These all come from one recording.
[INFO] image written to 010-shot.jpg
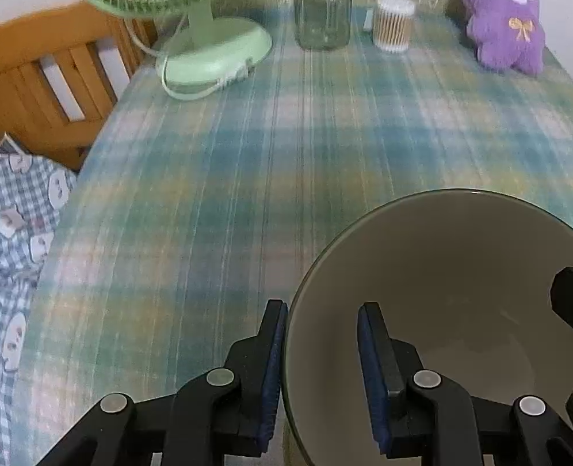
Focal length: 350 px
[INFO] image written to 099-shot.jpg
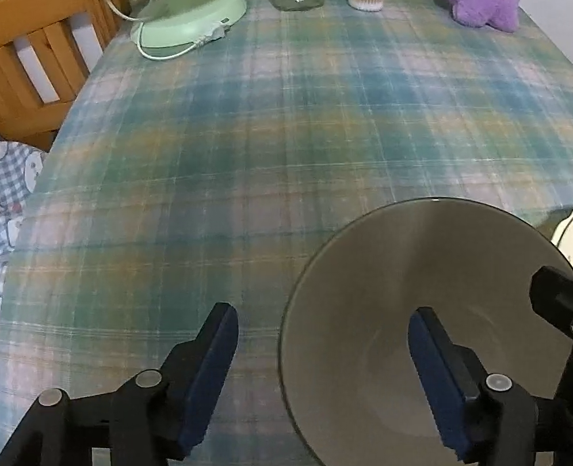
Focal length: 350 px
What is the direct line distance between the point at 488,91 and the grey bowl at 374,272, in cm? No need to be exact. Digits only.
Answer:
31
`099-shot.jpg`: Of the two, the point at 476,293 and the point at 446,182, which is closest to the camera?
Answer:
point at 476,293
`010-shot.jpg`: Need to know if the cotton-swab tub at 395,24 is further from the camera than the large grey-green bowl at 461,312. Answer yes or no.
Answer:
yes
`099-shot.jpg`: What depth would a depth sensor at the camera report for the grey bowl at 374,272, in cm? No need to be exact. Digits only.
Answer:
15
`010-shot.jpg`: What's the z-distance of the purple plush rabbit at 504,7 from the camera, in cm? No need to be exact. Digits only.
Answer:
35
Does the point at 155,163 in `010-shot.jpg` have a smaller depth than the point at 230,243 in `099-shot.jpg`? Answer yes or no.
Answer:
no
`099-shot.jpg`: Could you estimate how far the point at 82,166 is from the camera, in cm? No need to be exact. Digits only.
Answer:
30
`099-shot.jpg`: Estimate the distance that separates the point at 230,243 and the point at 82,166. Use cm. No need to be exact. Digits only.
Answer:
18
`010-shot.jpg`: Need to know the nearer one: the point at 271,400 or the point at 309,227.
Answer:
point at 271,400
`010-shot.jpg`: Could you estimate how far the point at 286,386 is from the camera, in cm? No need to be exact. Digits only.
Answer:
10
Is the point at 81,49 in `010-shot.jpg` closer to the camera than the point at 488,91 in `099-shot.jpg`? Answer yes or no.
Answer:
no
